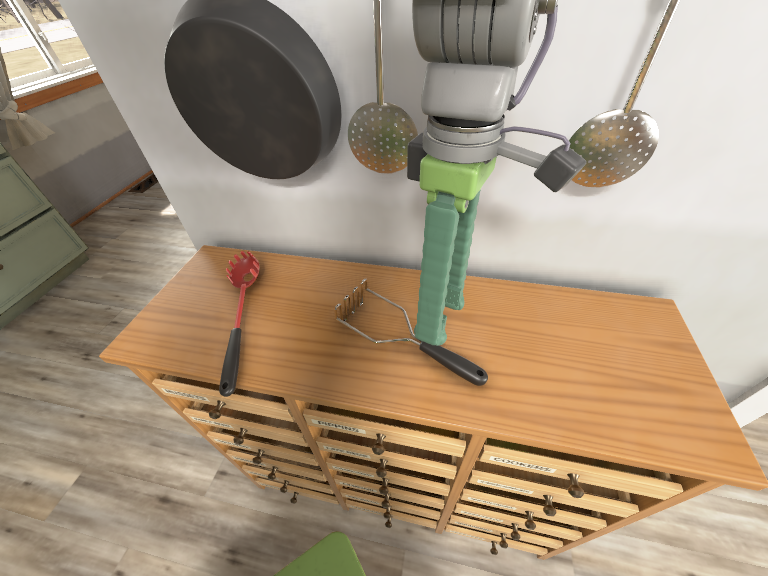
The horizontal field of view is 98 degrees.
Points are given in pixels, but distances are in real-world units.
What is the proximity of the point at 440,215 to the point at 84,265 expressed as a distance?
265.4 centimetres

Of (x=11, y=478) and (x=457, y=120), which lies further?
(x=11, y=478)

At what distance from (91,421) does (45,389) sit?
34.0cm

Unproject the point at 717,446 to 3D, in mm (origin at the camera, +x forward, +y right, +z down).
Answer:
(436, 434, 206)

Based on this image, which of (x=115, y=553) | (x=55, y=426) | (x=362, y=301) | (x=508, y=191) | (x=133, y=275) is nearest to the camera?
(x=508, y=191)

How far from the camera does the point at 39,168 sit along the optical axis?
2.20m

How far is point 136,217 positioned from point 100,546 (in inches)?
85.00

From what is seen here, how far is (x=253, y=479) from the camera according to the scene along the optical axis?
110.2cm

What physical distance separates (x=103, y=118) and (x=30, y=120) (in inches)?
23.02

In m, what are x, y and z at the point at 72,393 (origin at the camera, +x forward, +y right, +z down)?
(1.484, -1.380, 0.467)

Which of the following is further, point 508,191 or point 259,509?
point 259,509

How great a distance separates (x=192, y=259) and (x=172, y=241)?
182.8 cm

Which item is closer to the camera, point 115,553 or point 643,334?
point 643,334

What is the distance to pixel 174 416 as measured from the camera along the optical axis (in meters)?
1.39

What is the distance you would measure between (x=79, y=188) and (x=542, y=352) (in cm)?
324.0

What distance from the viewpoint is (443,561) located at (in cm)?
103.1

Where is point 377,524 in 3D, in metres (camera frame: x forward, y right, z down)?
(1.104, -0.021, 0.779)

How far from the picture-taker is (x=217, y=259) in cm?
74.6

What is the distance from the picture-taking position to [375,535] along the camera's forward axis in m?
1.08

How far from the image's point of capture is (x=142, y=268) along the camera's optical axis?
6.797ft

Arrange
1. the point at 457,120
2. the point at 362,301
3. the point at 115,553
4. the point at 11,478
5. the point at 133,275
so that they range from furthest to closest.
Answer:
1. the point at 133,275
2. the point at 11,478
3. the point at 115,553
4. the point at 362,301
5. the point at 457,120

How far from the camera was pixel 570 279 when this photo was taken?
0.66 meters

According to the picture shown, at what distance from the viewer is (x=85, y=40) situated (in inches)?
21.08
